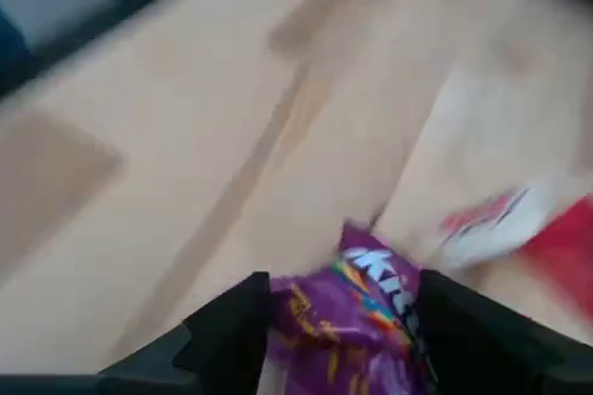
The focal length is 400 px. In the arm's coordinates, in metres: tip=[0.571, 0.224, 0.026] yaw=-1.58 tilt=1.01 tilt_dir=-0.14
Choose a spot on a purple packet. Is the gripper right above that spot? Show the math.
Purple packet: at (362, 322)
Spot straight below the gripper: (346, 289)
Offset right in the image: about -0.001 m
Offset up in the image: about -0.015 m
Image right, in the arm's axes = (cos(yaw), sin(yaw)) = (cos(-1.58), sin(-1.58)) = (-0.009, -1.000)
Image up, in the arm's axes = (-sin(yaw), cos(yaw)) = (1.000, -0.009)
Move = offset right * image right + offset up * image up = -0.001 * (-0.009, -1.000) + (-0.015) * (1.000, -0.009) = (-0.015, 0.001) m
Goal = tip + move = (0.571, 0.224) + (-0.015, 0.001) = (0.556, 0.225) m
Length of the move = sqrt((-0.015)^2 + 0.001^2) = 0.015 m
Lined up (within 0.02 m)? 0.015 < 0.02, so yes
